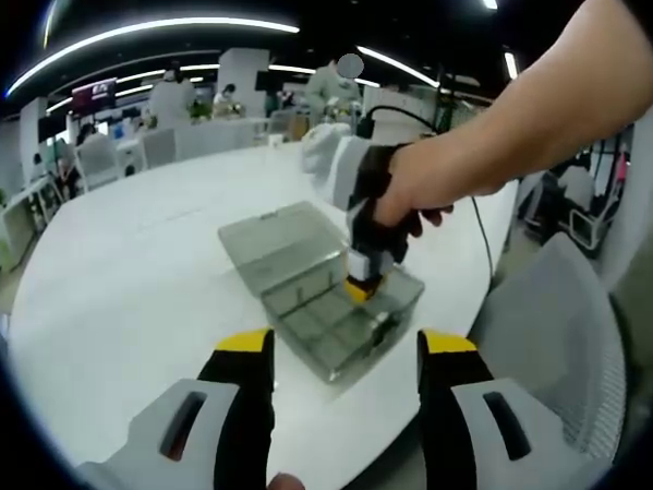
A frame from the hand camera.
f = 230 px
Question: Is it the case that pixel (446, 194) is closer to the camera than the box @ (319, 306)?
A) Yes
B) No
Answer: A

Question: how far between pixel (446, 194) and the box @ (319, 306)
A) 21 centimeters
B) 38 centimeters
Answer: A

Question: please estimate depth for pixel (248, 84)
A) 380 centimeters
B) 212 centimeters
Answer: A

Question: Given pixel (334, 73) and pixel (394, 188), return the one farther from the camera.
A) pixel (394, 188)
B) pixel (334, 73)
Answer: B

